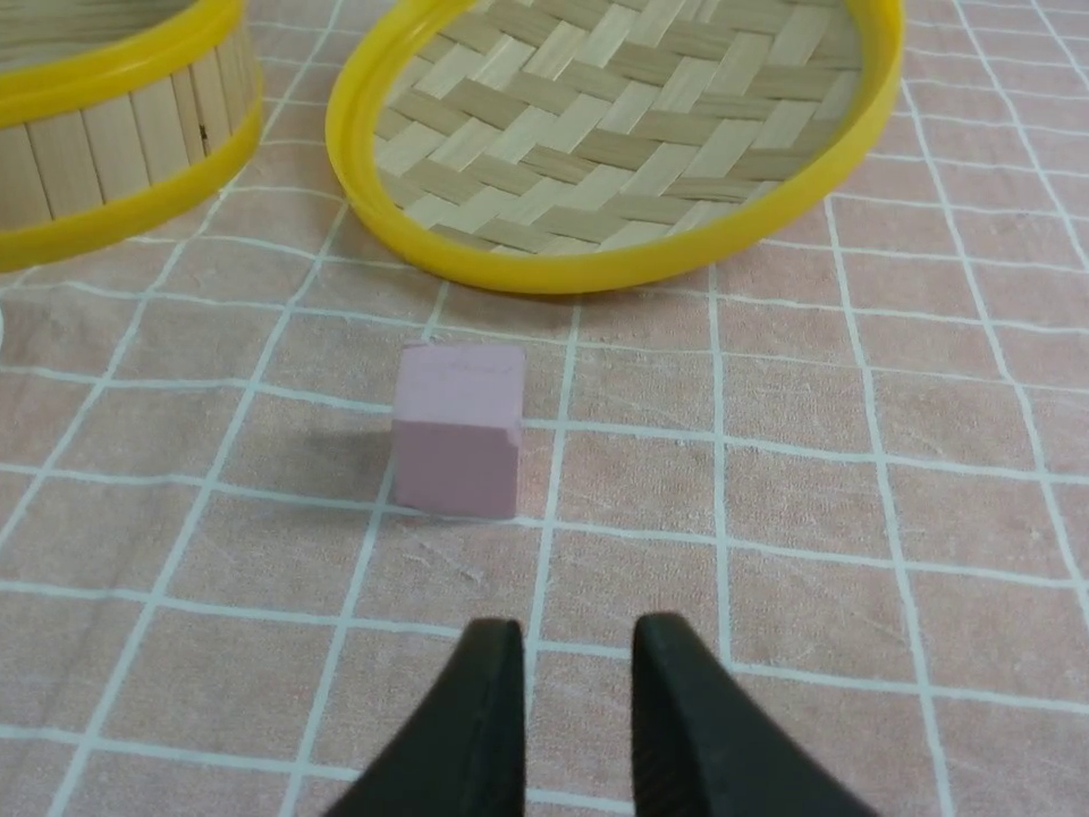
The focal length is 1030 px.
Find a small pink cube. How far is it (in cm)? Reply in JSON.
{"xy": [458, 387], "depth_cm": 27.6}
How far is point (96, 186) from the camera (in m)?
0.368
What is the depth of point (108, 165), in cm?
36.7
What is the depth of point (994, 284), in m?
0.384
